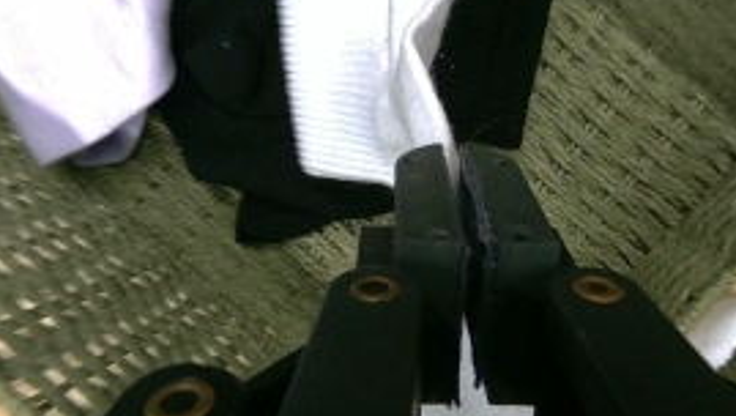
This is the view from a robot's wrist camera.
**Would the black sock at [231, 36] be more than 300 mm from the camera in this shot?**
No.

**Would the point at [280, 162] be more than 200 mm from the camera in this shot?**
Yes.

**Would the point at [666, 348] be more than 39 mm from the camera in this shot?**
Yes.

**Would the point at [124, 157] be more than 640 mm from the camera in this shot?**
No.

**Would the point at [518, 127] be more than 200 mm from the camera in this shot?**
Yes.

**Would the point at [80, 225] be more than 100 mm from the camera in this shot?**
Yes.

